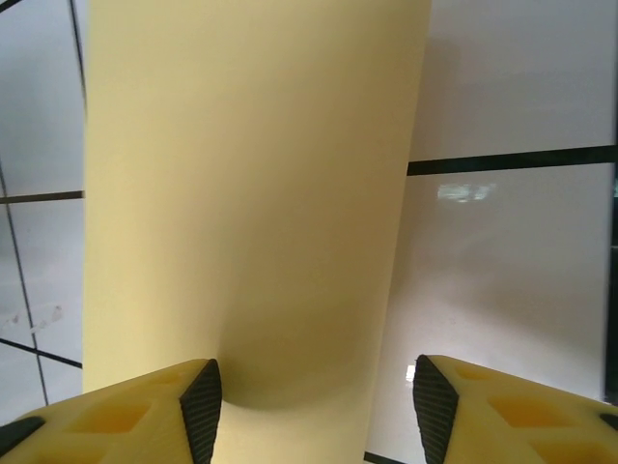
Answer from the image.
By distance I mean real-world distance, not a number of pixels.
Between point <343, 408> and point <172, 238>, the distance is 6.0 cm.
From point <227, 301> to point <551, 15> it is 10.2 cm.
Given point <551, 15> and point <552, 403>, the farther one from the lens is point <551, 15>.
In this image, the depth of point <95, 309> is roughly 11.4 cm.
